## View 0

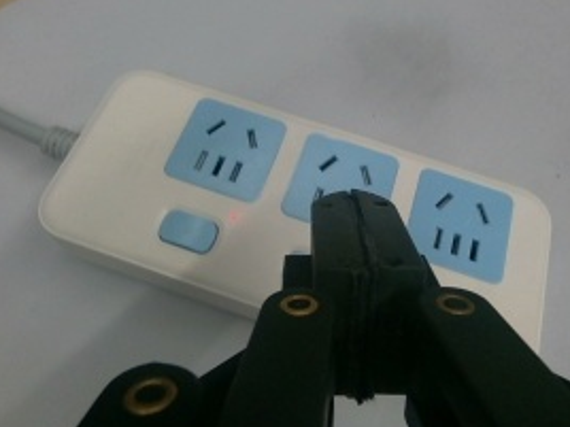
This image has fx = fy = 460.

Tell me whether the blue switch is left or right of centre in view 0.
Left.

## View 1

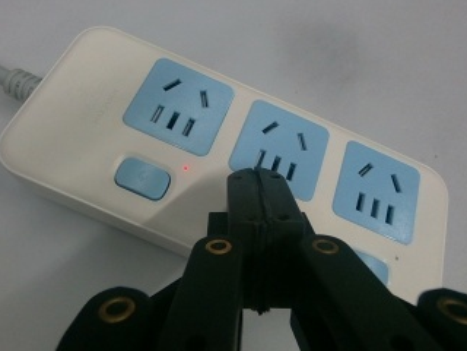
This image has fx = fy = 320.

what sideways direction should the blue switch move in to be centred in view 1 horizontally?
Right.

